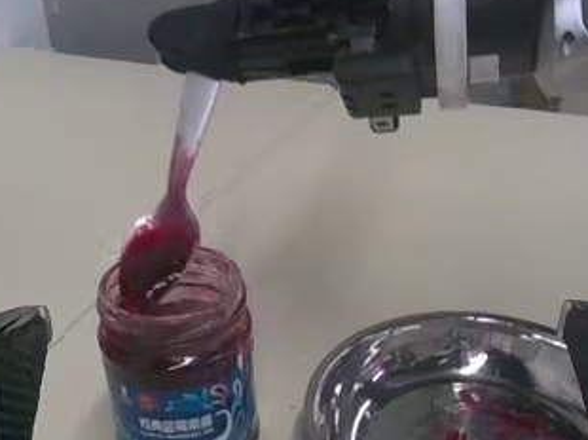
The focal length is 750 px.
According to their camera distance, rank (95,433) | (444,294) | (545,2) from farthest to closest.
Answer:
(444,294) > (95,433) > (545,2)

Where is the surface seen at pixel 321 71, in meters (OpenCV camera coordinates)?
(0.010, -0.054, 0.282)

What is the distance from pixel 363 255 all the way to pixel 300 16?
0.194 meters

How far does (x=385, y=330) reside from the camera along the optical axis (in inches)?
12.89

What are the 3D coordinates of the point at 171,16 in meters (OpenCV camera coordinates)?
(-0.046, -0.075, 0.281)

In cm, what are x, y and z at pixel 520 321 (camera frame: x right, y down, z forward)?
(9.7, 4.4, 33.1)

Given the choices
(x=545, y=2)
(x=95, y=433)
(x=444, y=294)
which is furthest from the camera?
(x=444, y=294)

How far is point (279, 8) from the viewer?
0.272 metres

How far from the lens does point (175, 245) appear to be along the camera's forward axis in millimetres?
259

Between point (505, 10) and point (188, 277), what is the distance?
139 millimetres

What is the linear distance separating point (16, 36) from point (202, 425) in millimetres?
733

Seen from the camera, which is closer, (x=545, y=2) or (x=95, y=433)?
(x=545, y=2)

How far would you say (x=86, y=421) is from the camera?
1.030 ft

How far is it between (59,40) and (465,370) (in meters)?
0.762

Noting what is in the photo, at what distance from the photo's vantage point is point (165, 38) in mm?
280

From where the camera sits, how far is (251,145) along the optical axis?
59.2 centimetres

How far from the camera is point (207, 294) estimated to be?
26.3cm

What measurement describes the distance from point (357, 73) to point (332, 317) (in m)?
0.151

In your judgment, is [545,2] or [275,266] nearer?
[545,2]

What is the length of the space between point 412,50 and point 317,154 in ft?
1.026

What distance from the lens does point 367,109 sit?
0.284m

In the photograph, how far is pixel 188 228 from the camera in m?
0.263
